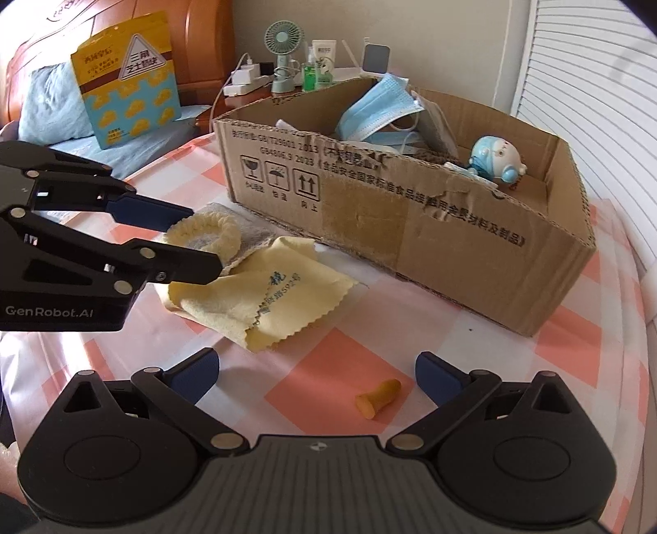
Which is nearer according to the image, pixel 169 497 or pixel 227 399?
pixel 169 497

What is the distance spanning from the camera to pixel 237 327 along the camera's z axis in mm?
148

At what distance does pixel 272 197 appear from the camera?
0.692 ft

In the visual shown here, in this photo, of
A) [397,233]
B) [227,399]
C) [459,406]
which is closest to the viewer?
[459,406]

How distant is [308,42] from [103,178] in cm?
92.4

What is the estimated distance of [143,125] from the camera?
1.961ft

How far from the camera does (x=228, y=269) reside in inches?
7.09

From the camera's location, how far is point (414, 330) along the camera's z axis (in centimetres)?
16.6

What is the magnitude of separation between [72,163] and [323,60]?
0.644 meters

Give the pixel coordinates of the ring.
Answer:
(205,233)

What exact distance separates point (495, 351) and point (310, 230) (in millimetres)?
144

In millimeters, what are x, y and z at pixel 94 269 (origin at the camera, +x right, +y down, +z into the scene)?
(-85, -5, 95)

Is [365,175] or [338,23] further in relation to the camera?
[338,23]

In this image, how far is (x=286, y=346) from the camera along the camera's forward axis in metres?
0.161

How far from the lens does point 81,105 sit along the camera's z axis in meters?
0.600

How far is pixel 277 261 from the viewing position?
18.3 cm

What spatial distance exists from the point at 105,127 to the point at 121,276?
74.1 cm

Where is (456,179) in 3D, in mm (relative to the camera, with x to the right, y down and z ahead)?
(63, -47, 123)

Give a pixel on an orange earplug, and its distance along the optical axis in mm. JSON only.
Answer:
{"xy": [377, 399], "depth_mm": 130}

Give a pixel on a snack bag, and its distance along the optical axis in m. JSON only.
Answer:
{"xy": [127, 77], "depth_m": 0.494}
